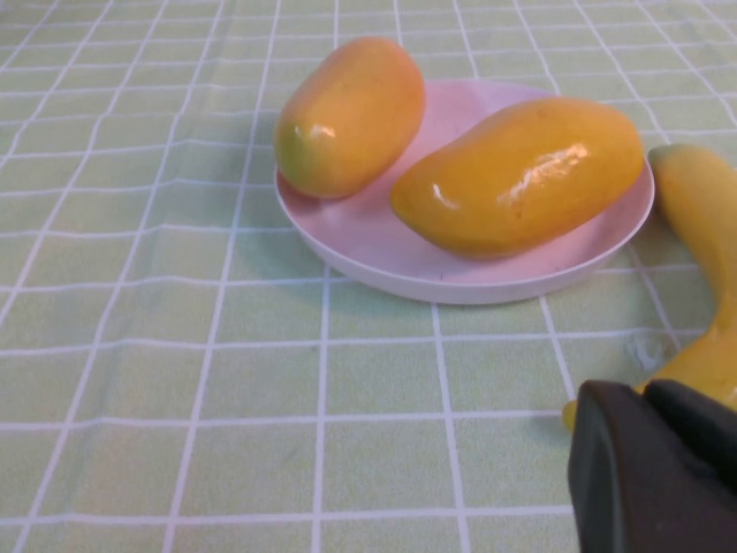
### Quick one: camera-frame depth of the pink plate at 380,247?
Approximately 33.5 cm

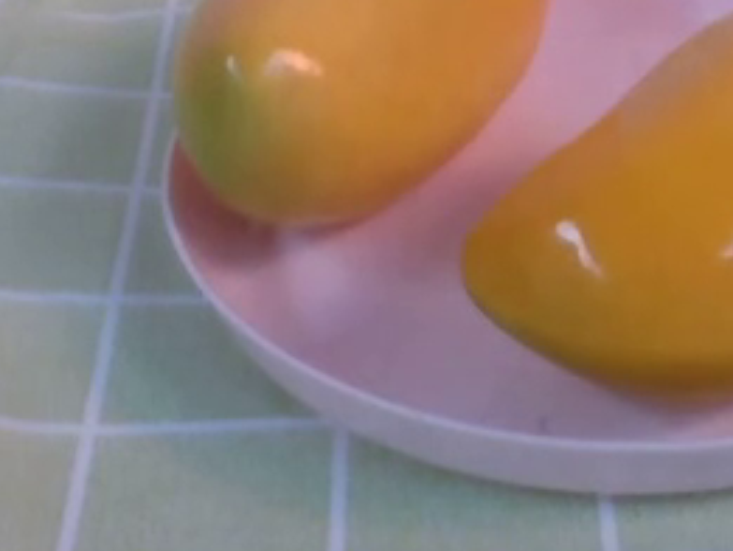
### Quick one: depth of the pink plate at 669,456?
Approximately 28.9 cm

